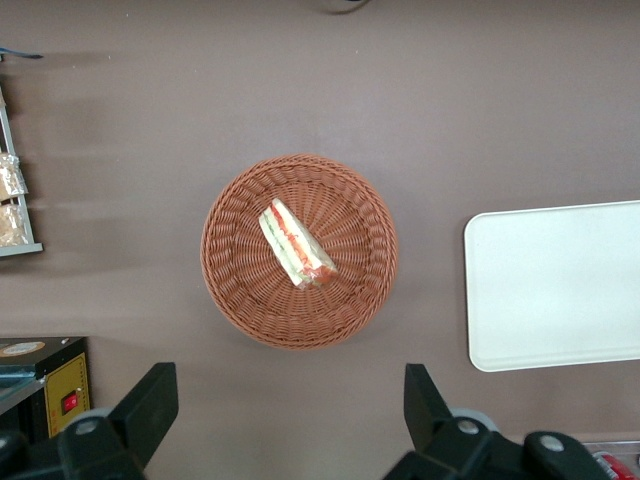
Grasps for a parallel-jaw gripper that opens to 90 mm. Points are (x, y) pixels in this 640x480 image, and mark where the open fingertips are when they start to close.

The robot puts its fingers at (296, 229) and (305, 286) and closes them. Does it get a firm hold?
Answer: No

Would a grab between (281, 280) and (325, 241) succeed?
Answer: Yes

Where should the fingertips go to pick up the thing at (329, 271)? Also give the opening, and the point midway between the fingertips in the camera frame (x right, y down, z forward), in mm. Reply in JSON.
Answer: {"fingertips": [[274, 269], [316, 230]], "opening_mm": 80, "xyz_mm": [-39, 7, 547]}

